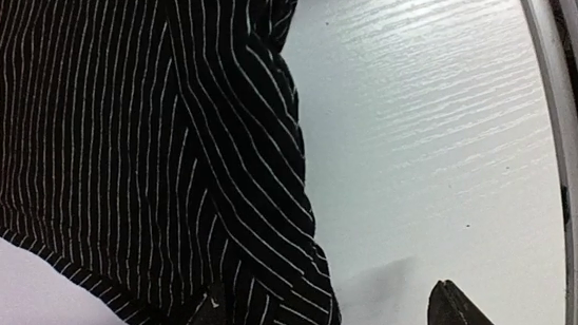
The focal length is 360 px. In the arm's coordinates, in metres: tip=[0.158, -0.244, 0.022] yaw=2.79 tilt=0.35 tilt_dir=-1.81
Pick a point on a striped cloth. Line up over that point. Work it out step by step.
Striped cloth: pixel (153, 155)
Spot straight below the gripper: (329, 266)
Error right in the image ≈ -0.061 m
Error up in the image ≈ 0.037 m
Image right, in the arm's axes = (cos(yaw), sin(yaw)) = (cos(2.79), sin(2.79)) = (-0.939, 0.344)
Image up, in the arm's axes = (-sin(yaw), cos(yaw)) = (-0.344, -0.939)
Move = error right · image right + error up · image up = -0.061 · (-0.939, 0.344) + 0.037 · (-0.344, -0.939) = (0.045, -0.056) m
Target = tip + move = (0.158, -0.244) + (0.045, -0.056) = (0.203, -0.300) m
Length of the move = √(0.045² + (-0.056)²) = 0.072 m
Already lined up (within 0.02 m)? 0.072 ≥ 0.02, so no
